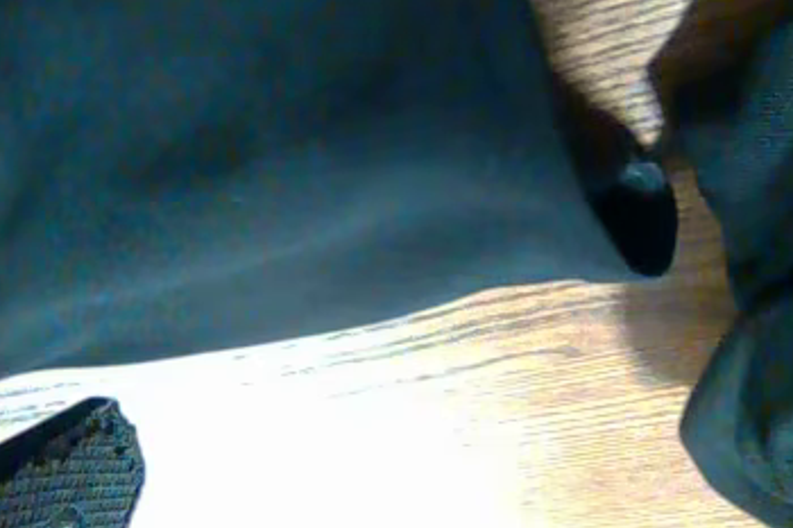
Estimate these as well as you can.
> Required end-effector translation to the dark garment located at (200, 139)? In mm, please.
50 left, 21 up, 53 forward
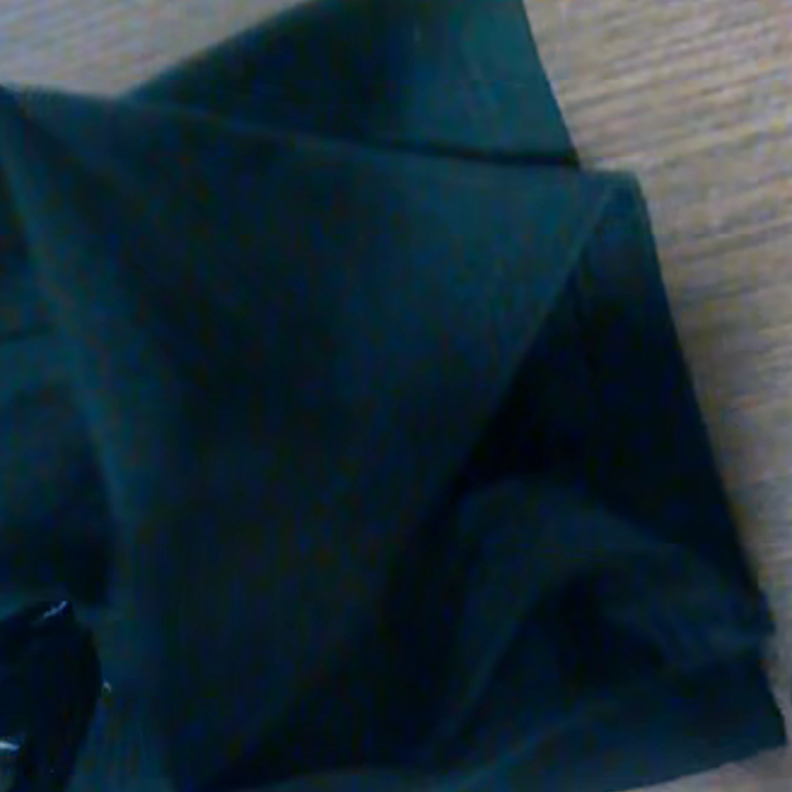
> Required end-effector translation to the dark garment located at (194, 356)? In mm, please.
43 left, 15 up, 50 forward
